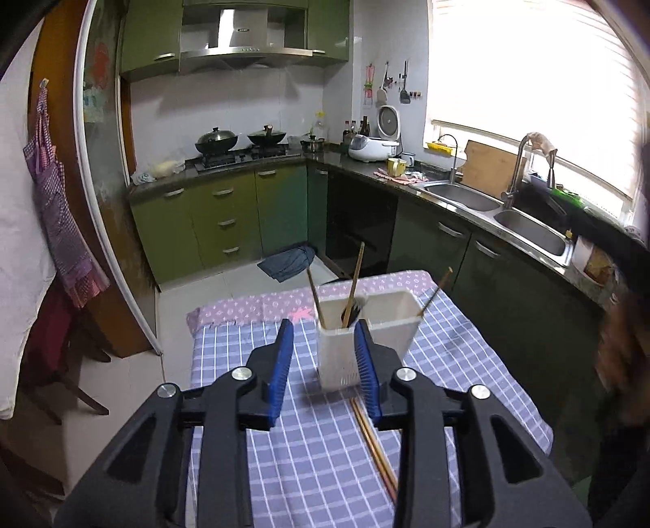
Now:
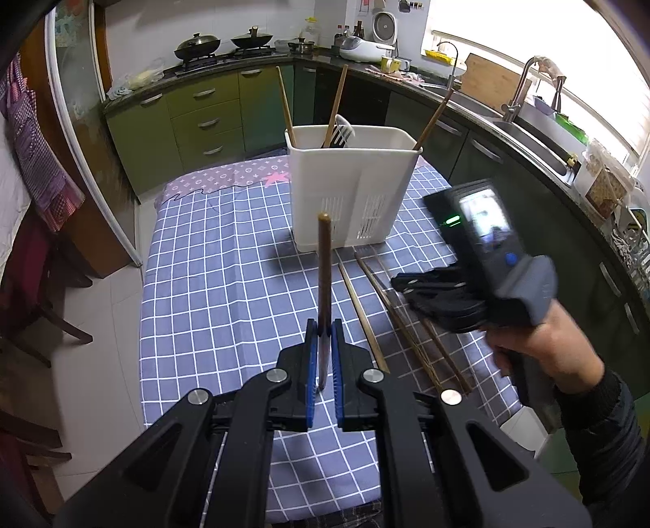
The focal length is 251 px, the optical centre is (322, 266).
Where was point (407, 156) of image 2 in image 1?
[412, 323]
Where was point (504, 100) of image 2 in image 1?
[503, 187]
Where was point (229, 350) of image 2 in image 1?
[270, 466]
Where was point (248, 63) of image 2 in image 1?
[264, 164]
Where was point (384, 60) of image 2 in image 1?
[390, 162]
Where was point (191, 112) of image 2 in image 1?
[212, 210]
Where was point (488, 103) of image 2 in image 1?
[489, 192]
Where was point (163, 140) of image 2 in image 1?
[184, 234]
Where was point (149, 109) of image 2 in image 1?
[171, 203]
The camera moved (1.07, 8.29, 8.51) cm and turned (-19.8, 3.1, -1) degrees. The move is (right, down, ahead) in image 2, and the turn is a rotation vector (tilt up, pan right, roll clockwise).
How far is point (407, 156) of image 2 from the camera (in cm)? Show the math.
Match in image 1: (412, 323)
Lens distortion: too large to triangulate
Estimated depth ≈ 23.5 cm
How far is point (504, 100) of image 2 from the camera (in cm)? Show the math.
Match in image 1: (503, 187)
Lens distortion: too large to triangulate
Estimated depth ≈ 78.1 cm
